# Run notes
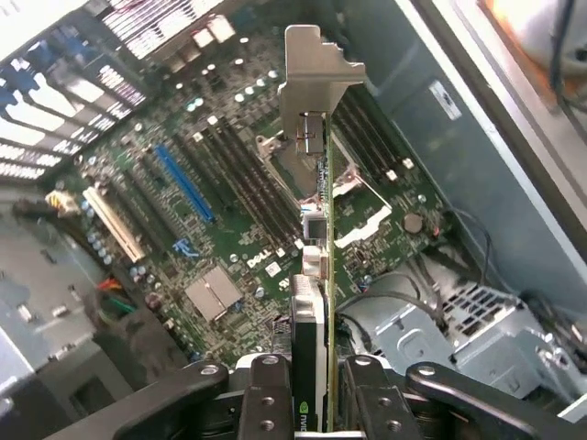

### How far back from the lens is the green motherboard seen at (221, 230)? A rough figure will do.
0.37m

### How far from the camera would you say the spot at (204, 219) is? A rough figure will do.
0.37m

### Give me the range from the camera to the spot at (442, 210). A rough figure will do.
0.37m

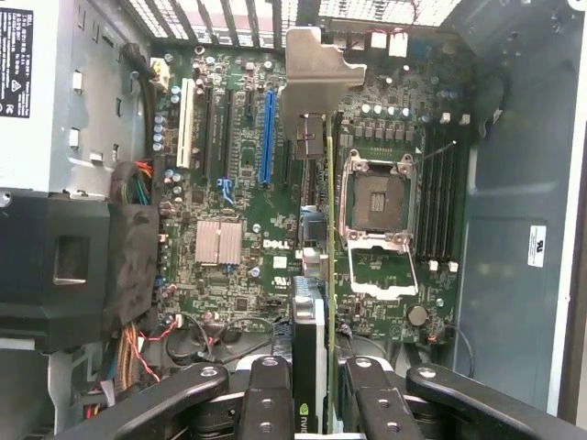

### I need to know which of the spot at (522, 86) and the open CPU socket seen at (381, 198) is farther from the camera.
The open CPU socket seen at (381, 198)

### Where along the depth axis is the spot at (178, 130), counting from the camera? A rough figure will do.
0.36m

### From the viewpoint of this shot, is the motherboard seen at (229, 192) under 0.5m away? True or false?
True

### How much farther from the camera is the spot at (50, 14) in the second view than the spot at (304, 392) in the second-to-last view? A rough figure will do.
0.10m

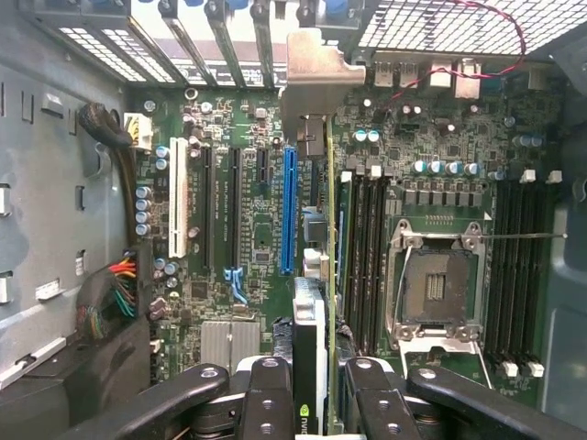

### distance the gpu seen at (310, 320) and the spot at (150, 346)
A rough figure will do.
0.20m

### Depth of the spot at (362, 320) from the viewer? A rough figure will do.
0.28m

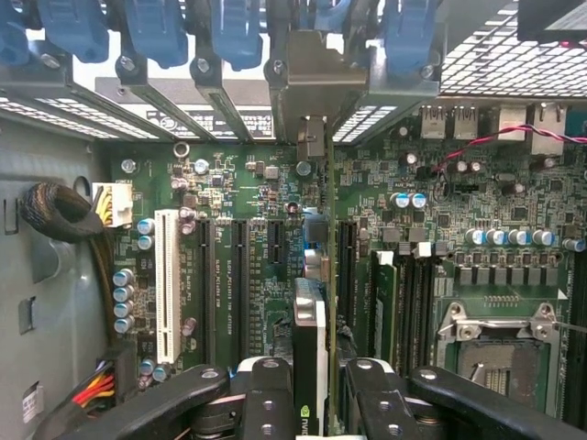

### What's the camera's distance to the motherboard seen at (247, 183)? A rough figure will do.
0.21m

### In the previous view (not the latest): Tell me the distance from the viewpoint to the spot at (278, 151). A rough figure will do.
0.27m

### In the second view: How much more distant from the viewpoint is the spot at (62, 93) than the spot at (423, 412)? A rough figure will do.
0.13m

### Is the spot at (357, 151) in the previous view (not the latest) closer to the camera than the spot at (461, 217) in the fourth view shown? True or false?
False

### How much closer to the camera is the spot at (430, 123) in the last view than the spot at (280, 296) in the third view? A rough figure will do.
0.09m

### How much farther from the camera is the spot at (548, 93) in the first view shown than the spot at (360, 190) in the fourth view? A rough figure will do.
0.18m

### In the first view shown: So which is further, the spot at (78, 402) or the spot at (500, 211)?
The spot at (500, 211)

